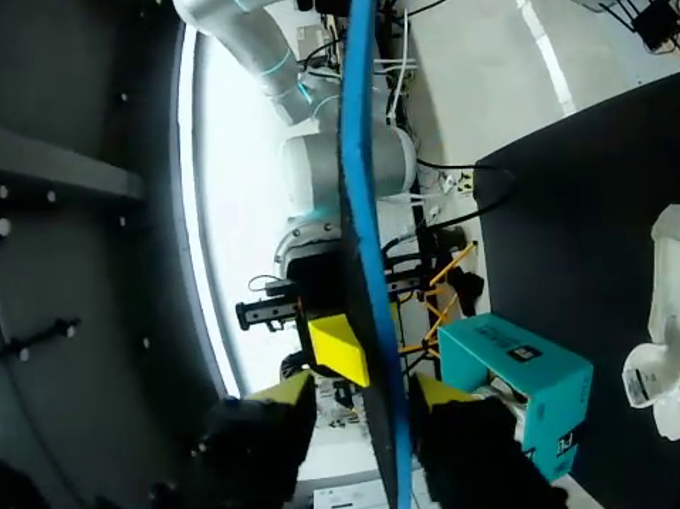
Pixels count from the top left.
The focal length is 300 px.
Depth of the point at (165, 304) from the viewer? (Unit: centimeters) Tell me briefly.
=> Relative to the camera, the point at (165, 304) sits at a depth of 289.4 centimeters.
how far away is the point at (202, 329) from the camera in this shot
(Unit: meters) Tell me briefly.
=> In camera coordinates, the point at (202, 329) has a depth of 2.838 meters.
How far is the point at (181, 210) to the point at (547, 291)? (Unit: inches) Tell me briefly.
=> Taking depth into account, the point at (181, 210) and the point at (547, 291) are 122.4 inches apart.
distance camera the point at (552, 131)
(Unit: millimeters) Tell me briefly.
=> The estimated depth of the point at (552, 131) from the camera is 383 millimeters.
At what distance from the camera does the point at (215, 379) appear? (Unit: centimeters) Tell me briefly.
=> Relative to the camera, the point at (215, 379) sits at a depth of 288.6 centimeters.
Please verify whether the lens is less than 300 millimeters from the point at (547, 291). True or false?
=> false
